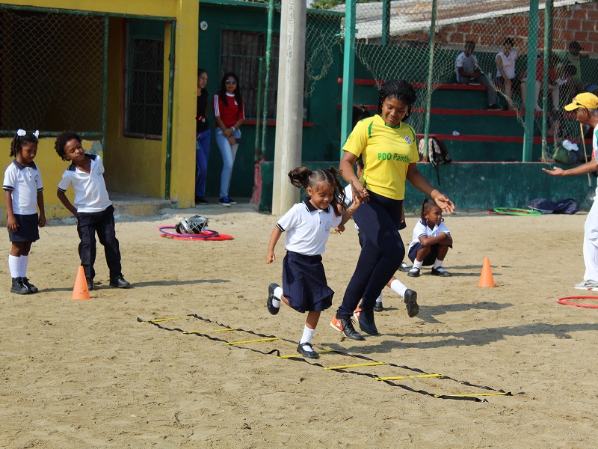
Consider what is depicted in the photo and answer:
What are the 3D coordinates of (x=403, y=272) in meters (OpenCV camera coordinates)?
(1.15, 0.53, 10.77)

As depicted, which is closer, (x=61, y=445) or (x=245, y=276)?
(x=61, y=445)

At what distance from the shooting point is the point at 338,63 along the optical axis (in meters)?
17.4

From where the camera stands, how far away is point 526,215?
53.6 feet

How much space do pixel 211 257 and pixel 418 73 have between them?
26.2 feet

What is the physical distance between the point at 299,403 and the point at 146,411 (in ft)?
2.92

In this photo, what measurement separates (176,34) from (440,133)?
20.7 ft

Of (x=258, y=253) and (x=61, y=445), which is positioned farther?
(x=258, y=253)

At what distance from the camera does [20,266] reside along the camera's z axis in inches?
354

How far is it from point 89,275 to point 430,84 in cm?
833

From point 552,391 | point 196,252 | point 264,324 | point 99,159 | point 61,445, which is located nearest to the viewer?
point 61,445

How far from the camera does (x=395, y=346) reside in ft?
24.1

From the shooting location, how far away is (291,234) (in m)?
7.00

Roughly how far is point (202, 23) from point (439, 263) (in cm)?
737

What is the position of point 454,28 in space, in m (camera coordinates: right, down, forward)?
(3.38, -4.24, 21.14)

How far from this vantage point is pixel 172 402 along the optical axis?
5.65m

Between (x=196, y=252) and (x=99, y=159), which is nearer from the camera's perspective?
(x=99, y=159)

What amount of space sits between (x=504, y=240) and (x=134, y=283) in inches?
230

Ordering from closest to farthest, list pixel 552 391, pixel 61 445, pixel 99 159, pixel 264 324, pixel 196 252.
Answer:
pixel 61 445, pixel 552 391, pixel 264 324, pixel 99 159, pixel 196 252

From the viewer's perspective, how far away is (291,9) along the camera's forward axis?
1430cm

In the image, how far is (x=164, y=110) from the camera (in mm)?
14977

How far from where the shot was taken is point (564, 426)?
17.8ft

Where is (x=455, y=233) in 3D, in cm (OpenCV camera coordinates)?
(224, 13, 1392)
